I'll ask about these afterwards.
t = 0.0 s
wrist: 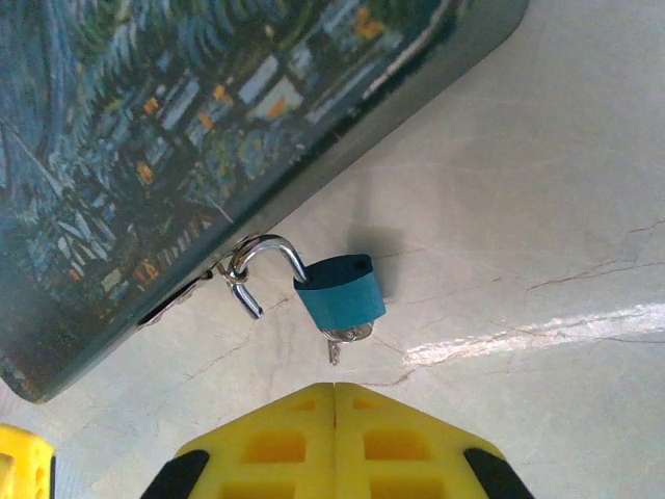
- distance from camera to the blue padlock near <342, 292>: 12.2 cm
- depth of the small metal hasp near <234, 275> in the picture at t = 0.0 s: 13.8 cm
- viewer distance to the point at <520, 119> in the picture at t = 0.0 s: 9.9 cm
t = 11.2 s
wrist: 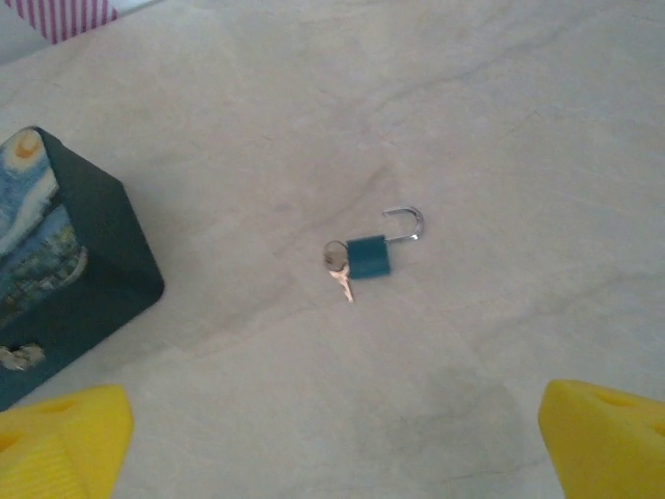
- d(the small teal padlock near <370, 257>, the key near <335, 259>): 2.5 cm
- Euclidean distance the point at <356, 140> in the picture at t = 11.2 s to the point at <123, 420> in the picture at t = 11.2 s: 23.8 cm
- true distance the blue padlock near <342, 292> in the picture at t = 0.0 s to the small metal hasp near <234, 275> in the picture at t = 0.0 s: 4.0 cm
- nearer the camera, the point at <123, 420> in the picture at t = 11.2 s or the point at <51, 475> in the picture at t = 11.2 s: The point at <51, 475> in the picture at t = 11.2 s
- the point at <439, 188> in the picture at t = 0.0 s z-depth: 11.6 cm
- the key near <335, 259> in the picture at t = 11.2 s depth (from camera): 26.5 cm
